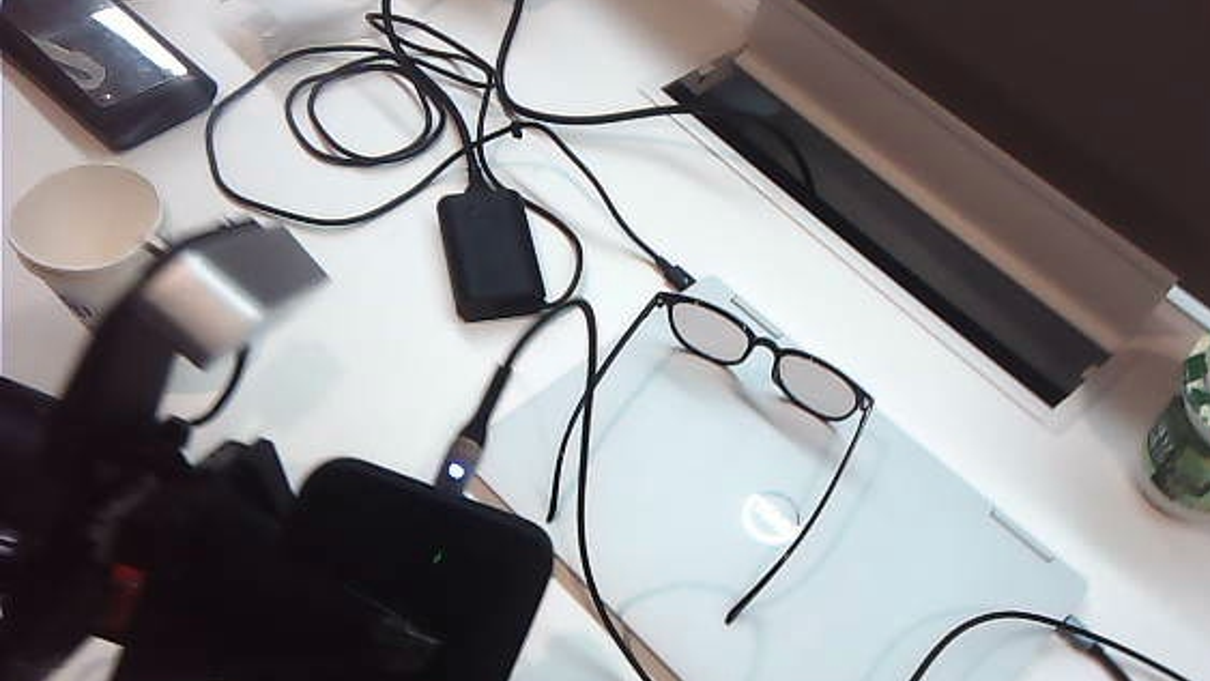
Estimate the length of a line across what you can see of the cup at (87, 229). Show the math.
Real size ≈ 7.4 cm
Edges: (41, 278), (139, 176)
Apparent size = √((139 − 41)² + (278 − 176)²) = 141 px
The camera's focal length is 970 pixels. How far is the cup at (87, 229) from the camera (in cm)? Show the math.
Depth = focal length × real size ÷ apparent size = 970 × 7.4 ÷ 141 = 50.9 cm
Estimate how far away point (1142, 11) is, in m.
0.569
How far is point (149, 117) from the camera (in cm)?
64.3
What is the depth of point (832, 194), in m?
0.702
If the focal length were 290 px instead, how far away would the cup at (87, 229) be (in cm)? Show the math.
Depth = focal length × real size ÷ apparent size = 290 × 7.4 ÷ 141 = 15.2 cm
